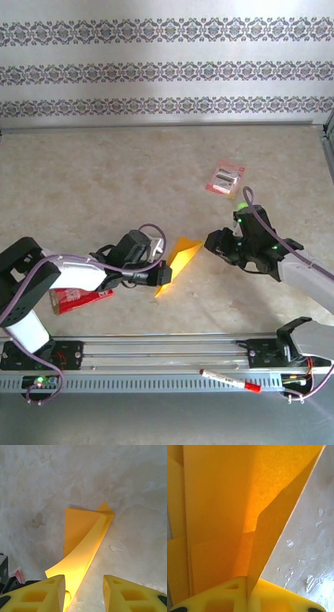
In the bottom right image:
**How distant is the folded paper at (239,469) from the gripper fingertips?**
The Euclidean distance from the gripper fingertips to the folded paper at (239,469) is 59 millimeters.

